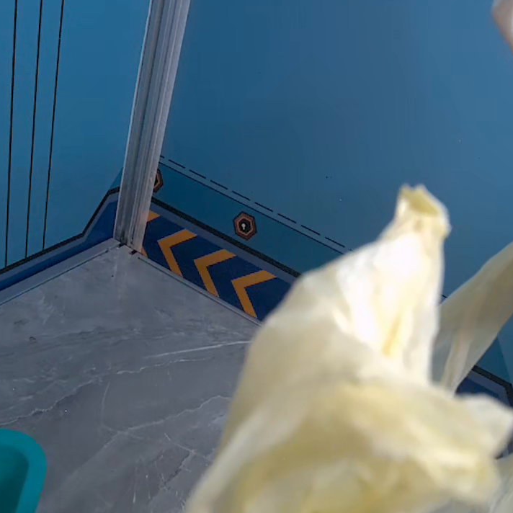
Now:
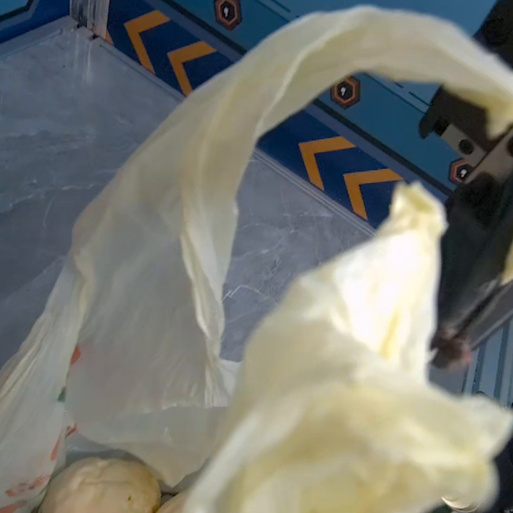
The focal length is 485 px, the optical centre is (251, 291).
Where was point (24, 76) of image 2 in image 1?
[82, 285]
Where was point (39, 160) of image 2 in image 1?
[96, 350]
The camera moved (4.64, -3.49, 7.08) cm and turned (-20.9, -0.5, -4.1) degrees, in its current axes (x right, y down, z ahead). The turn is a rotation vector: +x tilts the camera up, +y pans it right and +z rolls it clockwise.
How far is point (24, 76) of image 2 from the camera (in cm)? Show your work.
Match in image 1: (82, 285)
Lens distortion: small, but non-square pixels can throw off triangulation
Depth: about 62.4 cm
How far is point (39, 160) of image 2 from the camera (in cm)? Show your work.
Match in image 1: (96, 350)
Lens distortion: small, but non-square pixels can throw off triangulation
Depth: about 55.8 cm
